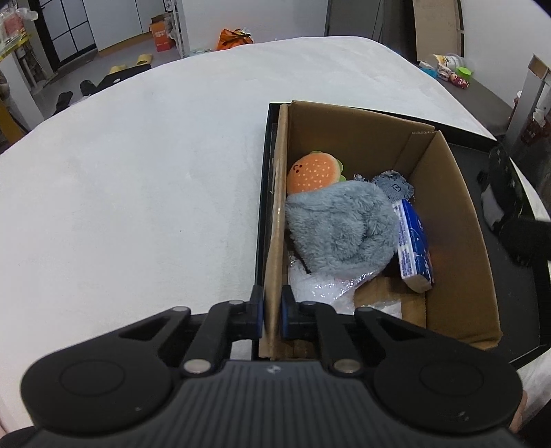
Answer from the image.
The spot at 168,165 is at a depth of 30.3 centimeters.
The spot at 315,33 is at a depth of 133.6 centimeters.
The spot at 404,155 is at a depth of 22.8 centimeters.
The spot at 131,35 is at a depth of 163.5 centimeters.
